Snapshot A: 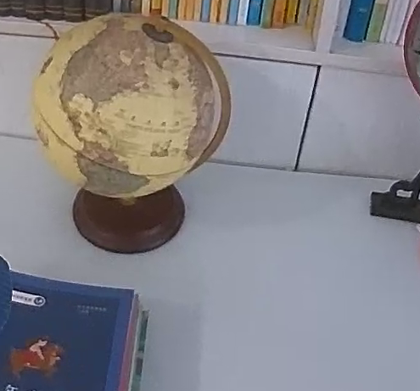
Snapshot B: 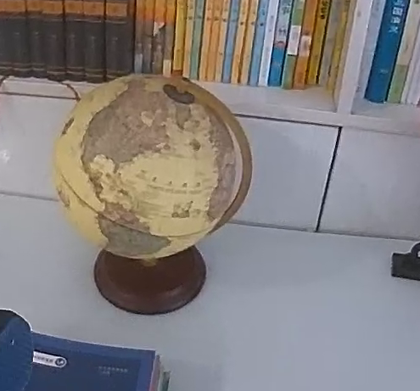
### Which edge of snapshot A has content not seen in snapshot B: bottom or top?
Bottom.

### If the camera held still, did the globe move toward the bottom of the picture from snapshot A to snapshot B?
Yes.

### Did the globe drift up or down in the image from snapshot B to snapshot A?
Up.

